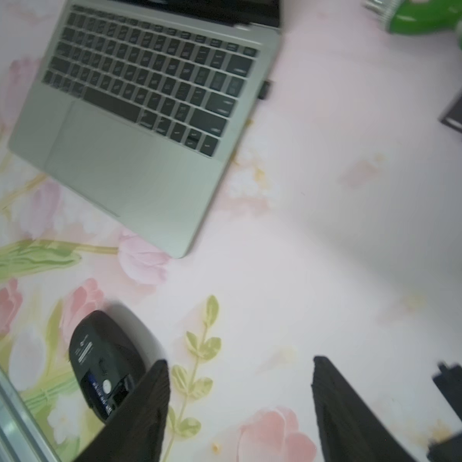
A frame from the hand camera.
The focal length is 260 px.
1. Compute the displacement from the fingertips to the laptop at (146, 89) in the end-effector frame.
The laptop at (146, 89) is 0.101 m to the left, 0.086 m up and 0.244 m forward.
